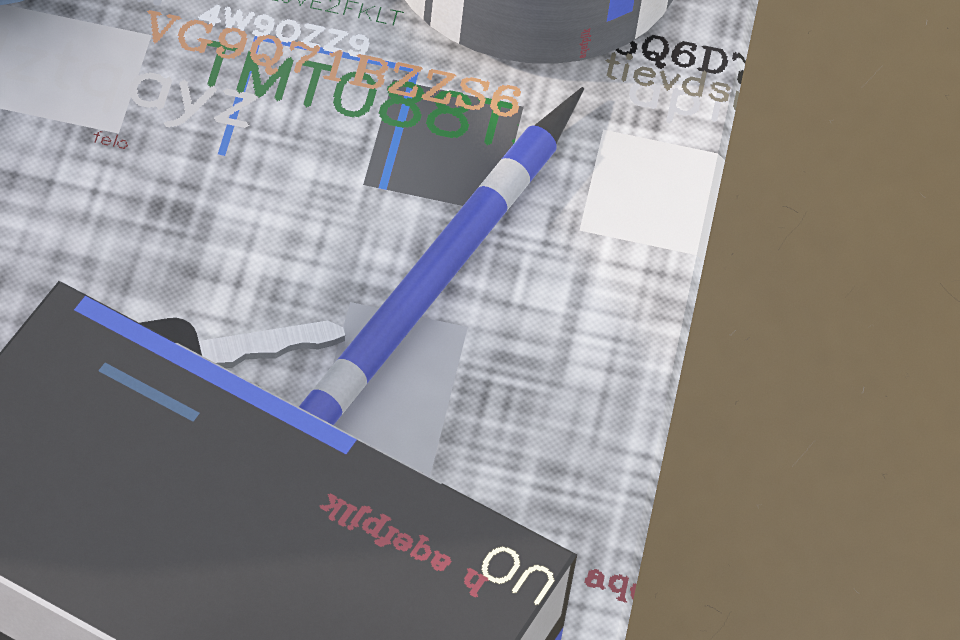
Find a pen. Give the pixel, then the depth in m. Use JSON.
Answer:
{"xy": [437, 266], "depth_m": 0.824}

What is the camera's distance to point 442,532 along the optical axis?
27.48 inches

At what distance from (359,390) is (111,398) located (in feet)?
0.353

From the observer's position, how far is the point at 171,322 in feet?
2.676

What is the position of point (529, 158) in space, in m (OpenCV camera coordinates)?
(0.012, -0.038, 0.844)

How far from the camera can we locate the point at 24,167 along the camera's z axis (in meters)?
0.842

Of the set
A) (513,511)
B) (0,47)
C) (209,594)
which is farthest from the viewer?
(0,47)

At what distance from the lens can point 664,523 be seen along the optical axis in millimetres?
1526

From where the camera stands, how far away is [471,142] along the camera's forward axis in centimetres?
85.6

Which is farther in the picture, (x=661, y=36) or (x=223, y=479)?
(x=661, y=36)

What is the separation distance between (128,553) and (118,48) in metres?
0.207

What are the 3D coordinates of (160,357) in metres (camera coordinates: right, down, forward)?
(-0.063, 0.007, 0.716)

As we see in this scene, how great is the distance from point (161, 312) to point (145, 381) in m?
0.110

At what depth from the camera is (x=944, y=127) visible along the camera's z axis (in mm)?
1662

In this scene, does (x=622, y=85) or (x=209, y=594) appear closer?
(x=209, y=594)

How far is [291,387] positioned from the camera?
2.665 feet

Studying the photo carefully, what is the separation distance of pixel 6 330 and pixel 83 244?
1.16 inches

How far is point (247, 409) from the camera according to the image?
0.711 meters
